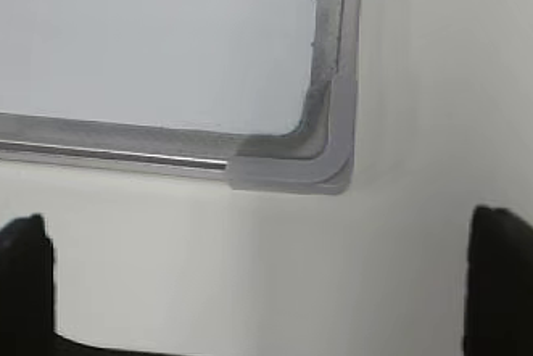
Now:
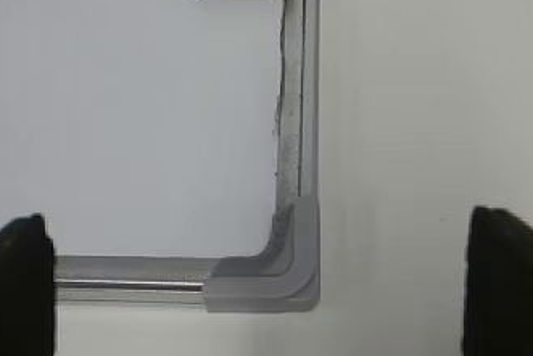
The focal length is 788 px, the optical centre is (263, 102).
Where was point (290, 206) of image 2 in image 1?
[326, 83]
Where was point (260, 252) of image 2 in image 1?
[290, 131]
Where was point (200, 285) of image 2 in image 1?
[224, 164]
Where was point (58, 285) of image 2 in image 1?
[73, 152]
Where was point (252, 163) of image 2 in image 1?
[286, 30]
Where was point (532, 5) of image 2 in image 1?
out of view
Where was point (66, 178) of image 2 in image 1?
[82, 33]
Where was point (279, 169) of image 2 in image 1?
[316, 40]
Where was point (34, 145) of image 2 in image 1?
out of view
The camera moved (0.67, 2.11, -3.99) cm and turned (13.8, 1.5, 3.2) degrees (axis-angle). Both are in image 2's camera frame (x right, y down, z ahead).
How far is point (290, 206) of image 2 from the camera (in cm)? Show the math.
Match in image 1: (326, 83)
Lens distortion: small
With the camera's turn undone = (326, 83) rotated by (-13.8, -1.5, -3.2) degrees = (311, 272)
Parallax in y = 272 - 206 = 66 px
Pixels from centre = 272 - 102 = 170 px
Depth = (focal length × move down - pixels from centre × move ahead) / parallax = (788 × 2.11 - 170 × (-3.99)) / 66 = (1662.68 - (-678.3)) / 66 = 2340.98 / 66 = 35.5 cm
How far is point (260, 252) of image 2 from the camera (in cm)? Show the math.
Match in image 1: (290, 131)
Lens distortion: small
With the camera's turn undone = (290, 131) rotated by (-13.8, -1.5, -3.2) degrees = (277, 325)
Parallax in y = 325 - 252 = 73 px
Pixels from centre = 325 - 102 = 223 px
Depth = (focal length × move down - pixels from centre × move ahead) / parallax = (788 × 2.11 - 223 × (-3.99)) / 73 = (1662.68 - (-889.77)) / 73 = 2552.45 / 73 = 35.0 cm
